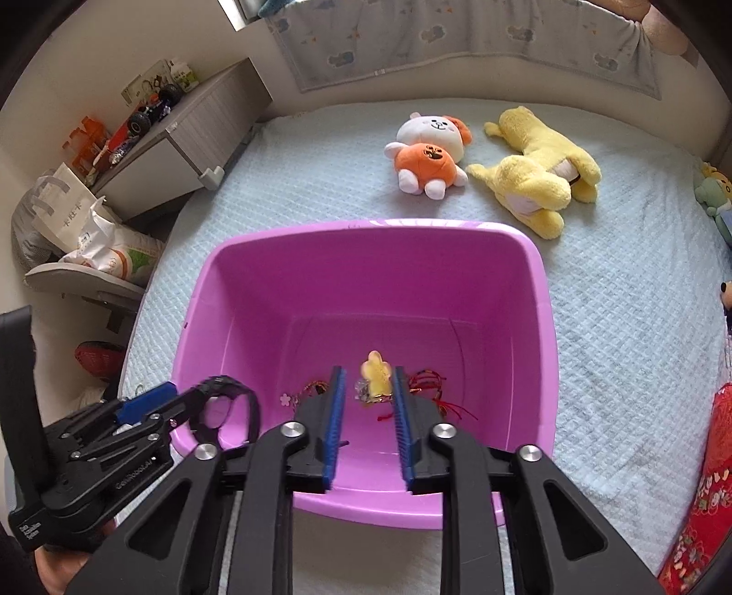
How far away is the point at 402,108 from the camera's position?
2.064 feet

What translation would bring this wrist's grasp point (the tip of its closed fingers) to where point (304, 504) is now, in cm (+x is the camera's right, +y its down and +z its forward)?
(-4.9, 11.1, 4.8)

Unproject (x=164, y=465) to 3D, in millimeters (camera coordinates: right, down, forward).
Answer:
(-105, 79, 101)

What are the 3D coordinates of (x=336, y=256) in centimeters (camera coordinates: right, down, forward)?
(-3.4, -6.0, 29.8)

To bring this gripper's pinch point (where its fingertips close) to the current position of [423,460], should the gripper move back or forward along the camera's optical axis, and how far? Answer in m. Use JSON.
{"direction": "back", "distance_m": 0.057}

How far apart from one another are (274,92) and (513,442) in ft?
3.48

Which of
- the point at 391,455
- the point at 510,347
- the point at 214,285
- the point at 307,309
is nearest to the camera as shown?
the point at 510,347

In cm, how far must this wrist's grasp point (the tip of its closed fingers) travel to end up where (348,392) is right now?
27.3

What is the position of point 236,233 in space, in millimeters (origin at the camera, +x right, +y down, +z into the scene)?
(-295, -179, 571)

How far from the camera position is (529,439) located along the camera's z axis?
175 mm

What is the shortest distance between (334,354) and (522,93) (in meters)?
0.87

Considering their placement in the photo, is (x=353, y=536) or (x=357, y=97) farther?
(x=357, y=97)

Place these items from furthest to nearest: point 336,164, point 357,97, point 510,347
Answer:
point 357,97, point 336,164, point 510,347

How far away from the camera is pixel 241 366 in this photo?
349 mm

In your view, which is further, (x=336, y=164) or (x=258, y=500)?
(x=336, y=164)

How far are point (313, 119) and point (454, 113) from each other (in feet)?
1.34

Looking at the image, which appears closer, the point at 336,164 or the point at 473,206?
the point at 473,206

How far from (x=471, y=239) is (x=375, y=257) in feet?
0.33

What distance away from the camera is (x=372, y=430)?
36.3cm

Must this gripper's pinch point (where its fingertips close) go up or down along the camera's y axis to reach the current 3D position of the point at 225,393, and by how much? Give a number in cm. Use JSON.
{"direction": "down", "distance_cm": 3.4}

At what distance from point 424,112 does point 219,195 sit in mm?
598

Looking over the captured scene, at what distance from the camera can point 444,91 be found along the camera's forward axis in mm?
610

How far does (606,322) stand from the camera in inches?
12.85

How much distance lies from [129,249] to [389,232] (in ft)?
2.65

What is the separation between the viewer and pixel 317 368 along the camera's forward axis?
41.5 cm

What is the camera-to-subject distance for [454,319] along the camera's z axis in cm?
38.7

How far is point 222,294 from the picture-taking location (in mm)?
316
